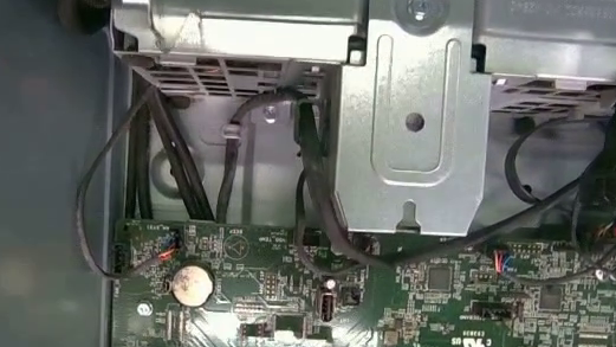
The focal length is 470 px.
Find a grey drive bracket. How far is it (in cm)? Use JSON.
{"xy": [412, 109], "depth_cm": 14.9}
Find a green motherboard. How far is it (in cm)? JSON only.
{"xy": [435, 331], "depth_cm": 23.9}
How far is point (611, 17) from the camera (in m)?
0.150
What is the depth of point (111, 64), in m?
0.219
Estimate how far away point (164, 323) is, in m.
0.235
